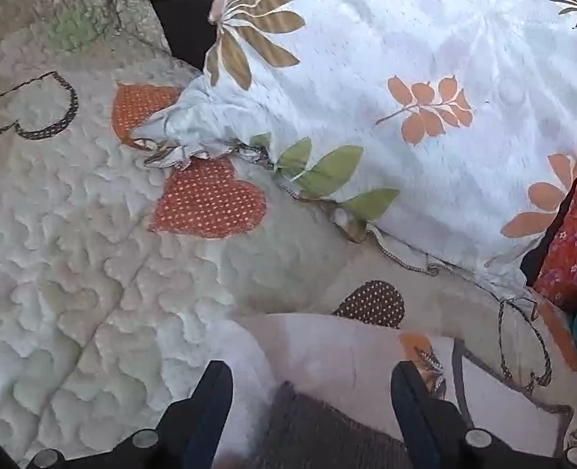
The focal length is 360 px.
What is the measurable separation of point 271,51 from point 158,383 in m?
0.263

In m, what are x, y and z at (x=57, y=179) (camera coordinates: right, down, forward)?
(-0.167, -0.044, 0.219)

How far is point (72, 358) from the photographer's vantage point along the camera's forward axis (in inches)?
6.24

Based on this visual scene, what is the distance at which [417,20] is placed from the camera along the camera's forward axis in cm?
25.1

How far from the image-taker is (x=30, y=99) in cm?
25.1

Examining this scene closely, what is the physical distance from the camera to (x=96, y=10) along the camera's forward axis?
350 mm

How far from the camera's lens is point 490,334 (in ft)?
0.963

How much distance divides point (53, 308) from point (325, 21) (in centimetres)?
29.3

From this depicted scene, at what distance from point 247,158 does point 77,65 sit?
229 millimetres

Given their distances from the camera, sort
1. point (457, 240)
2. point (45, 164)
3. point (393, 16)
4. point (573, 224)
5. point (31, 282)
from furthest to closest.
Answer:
point (573, 224)
point (457, 240)
point (393, 16)
point (45, 164)
point (31, 282)

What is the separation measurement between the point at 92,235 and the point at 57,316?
60mm

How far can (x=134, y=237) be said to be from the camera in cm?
22.1

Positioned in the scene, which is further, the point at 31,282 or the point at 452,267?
the point at 452,267

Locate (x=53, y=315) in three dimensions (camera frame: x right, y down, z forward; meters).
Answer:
(-0.133, 0.041, 0.165)

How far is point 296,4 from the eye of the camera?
272 millimetres

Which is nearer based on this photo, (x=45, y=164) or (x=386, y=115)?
(x=45, y=164)

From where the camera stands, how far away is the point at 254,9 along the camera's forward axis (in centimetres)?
28.2

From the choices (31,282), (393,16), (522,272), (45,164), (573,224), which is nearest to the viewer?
(31,282)

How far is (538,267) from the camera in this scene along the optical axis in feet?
1.348

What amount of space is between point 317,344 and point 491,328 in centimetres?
19.3

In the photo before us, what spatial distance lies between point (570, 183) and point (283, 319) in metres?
0.313

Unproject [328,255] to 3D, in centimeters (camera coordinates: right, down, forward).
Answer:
(3.1, 1.6, 27.9)

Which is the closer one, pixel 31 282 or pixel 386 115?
pixel 31 282
